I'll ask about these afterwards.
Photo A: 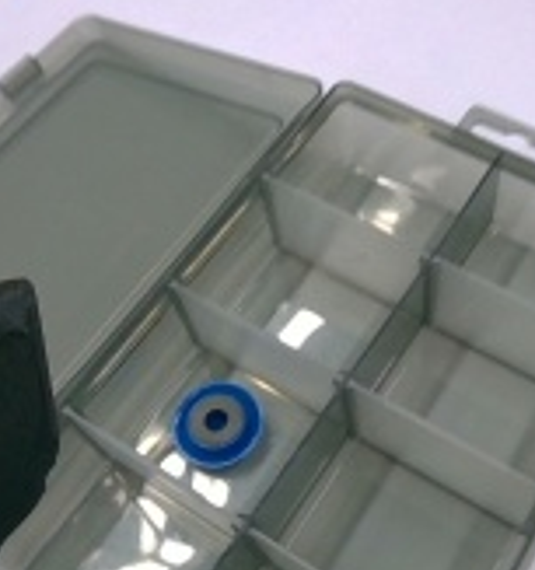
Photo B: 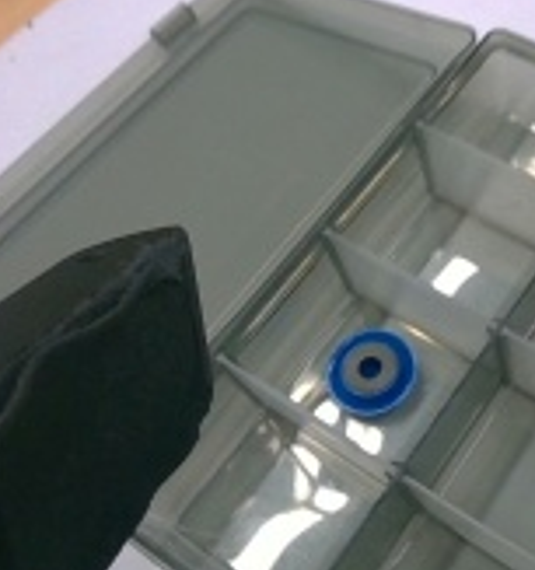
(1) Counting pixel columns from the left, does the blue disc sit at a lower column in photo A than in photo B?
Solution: yes
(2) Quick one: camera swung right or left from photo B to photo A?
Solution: right
